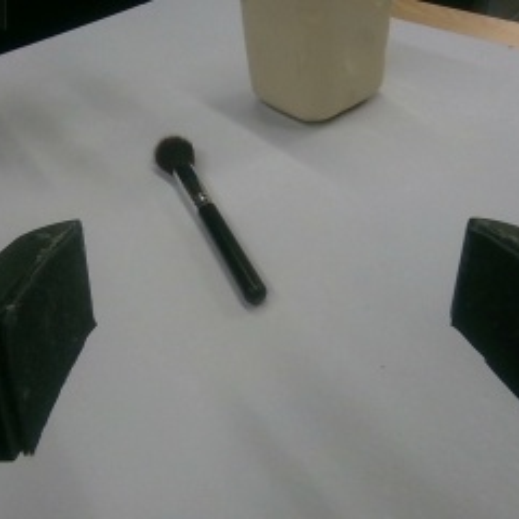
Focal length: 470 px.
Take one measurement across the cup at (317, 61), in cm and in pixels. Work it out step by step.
Physical size ≈ 9.4 cm
Opposite edges: (249, 61), (383, 61)
Apparent size = 383 - 249 = 134 px
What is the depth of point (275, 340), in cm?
21.4
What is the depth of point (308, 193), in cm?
28.5
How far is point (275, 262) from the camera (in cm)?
24.8
